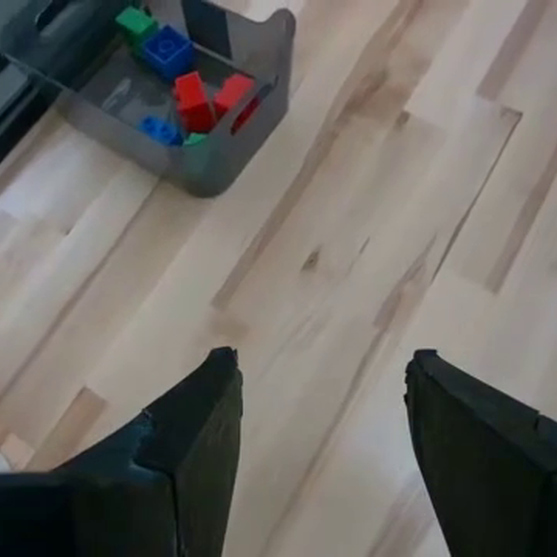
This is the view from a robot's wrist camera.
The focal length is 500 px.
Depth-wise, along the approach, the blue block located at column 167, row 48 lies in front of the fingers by 373mm.
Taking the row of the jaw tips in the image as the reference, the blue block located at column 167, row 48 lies above it.
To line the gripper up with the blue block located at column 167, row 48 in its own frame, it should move 107mm to the left and 99mm up.
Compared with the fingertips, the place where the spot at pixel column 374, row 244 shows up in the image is higher.
